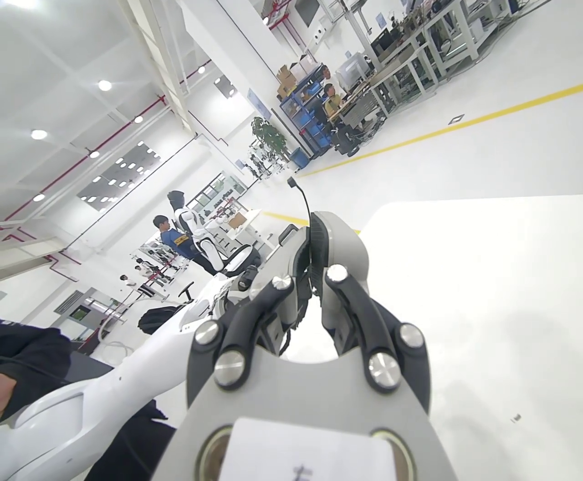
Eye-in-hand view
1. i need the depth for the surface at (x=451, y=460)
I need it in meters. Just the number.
0.254
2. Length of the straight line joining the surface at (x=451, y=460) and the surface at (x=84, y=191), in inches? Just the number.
303.1
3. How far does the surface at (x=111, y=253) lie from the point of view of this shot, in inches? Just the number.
207.3
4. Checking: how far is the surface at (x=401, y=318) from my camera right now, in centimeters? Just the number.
41.9
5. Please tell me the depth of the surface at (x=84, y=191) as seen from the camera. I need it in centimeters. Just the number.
512.1
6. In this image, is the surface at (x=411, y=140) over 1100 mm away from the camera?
yes
